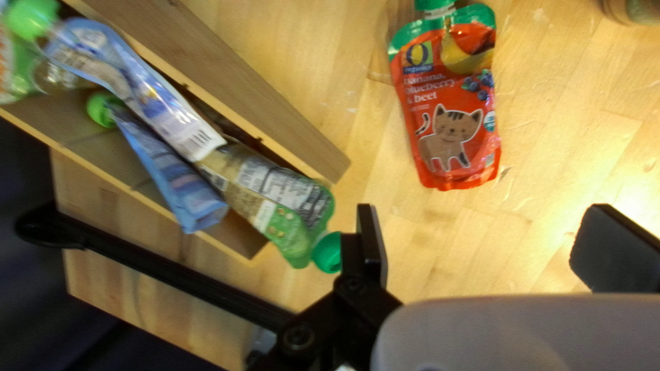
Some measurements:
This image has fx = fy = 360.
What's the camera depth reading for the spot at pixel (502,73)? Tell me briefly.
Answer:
266 millimetres, roughly.
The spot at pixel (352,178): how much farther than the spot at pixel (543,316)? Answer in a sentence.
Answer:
My estimate is 260 millimetres.
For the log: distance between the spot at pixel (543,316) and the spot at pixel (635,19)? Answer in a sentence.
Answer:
The distance is about 222 millimetres.
